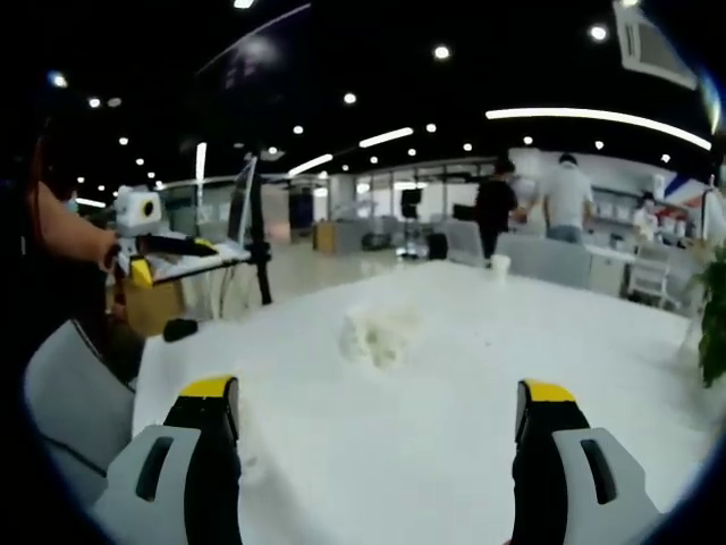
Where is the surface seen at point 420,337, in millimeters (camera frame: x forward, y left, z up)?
(460, -90, -122)

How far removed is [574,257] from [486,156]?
504.2 cm

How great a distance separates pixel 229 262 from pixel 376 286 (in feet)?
1.500

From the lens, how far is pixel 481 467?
0.172m

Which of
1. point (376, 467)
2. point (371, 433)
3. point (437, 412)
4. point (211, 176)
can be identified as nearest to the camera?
point (376, 467)

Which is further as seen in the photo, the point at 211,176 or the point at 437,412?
the point at 211,176

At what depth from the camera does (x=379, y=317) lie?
372mm

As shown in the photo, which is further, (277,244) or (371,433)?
(277,244)

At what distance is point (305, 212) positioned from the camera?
5907mm

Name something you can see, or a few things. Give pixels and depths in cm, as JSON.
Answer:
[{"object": "cup", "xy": [500, 268], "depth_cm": 79.3}]

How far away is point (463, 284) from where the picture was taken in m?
0.796

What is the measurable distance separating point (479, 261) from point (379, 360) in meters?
1.871

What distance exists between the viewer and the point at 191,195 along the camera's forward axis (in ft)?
15.190

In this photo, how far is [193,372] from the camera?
0.304 meters

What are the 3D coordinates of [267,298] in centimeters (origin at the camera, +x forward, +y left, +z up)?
(74.3, 35.8, -7.3)

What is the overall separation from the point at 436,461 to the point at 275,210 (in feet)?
21.218

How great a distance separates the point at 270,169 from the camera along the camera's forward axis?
5596 millimetres

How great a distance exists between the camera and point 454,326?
1.645 ft
